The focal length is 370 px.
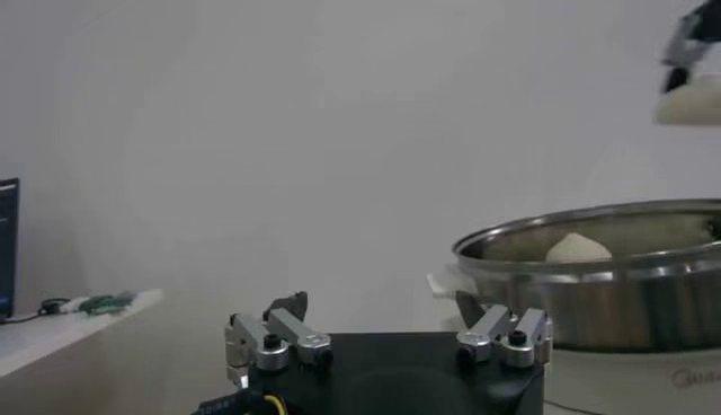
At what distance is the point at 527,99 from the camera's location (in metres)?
0.69

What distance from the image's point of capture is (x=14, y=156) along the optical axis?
2.473ft

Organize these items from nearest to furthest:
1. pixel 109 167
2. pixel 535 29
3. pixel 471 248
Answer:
pixel 471 248 → pixel 535 29 → pixel 109 167

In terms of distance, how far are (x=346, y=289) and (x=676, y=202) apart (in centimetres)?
53.1

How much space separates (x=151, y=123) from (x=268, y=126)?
239mm

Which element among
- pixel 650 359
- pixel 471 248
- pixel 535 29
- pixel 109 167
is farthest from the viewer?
pixel 109 167

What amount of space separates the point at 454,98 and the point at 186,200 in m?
0.56

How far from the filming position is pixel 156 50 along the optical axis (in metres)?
0.72

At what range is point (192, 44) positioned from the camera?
2.365 feet

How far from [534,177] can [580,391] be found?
476 millimetres

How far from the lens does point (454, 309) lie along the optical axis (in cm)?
73.2

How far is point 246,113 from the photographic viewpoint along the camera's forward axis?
723 mm

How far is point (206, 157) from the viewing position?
0.73 meters

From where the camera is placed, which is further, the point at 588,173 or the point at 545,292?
the point at 588,173

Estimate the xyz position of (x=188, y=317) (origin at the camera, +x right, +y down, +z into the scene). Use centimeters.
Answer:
(-35.9, 21.8, 75.4)

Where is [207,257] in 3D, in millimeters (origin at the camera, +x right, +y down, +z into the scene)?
(-315, 94, 744)

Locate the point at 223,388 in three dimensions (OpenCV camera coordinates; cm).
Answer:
(-29.0, 36.6, 75.9)

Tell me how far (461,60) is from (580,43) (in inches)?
8.72

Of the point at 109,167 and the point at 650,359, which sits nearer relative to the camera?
the point at 650,359

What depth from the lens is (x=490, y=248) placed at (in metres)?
0.51

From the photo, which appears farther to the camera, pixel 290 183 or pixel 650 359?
pixel 290 183

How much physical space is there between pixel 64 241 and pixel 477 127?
0.87m

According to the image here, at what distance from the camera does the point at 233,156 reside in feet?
2.39
